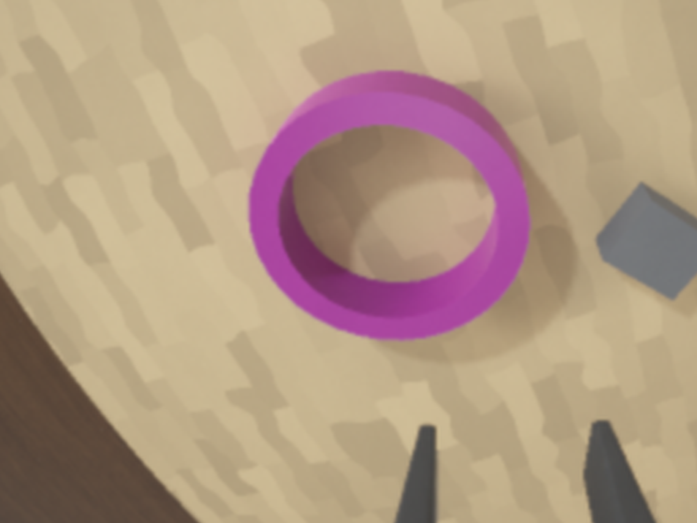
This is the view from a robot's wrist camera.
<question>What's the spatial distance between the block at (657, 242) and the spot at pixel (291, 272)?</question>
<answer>133 mm</answer>
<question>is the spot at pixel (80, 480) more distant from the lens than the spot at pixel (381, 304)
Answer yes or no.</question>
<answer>yes</answer>
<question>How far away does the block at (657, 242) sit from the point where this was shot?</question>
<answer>226 mm</answer>
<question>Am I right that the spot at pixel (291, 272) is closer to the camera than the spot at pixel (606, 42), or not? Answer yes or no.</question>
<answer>no</answer>
